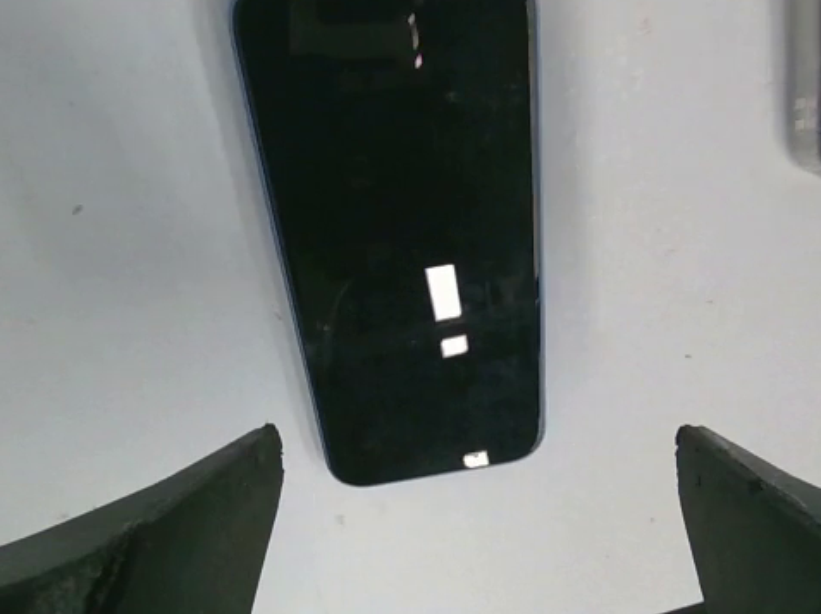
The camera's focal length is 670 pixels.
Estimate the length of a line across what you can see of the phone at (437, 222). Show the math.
Actual span: about 7.0 cm
Edges: (278, 232), (537, 216)
Apparent span = sqrt((537 - 278)^2 + (232 - 216)^2) = 259 px
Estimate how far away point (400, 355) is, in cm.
20.0
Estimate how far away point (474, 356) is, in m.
0.205
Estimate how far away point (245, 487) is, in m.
0.127
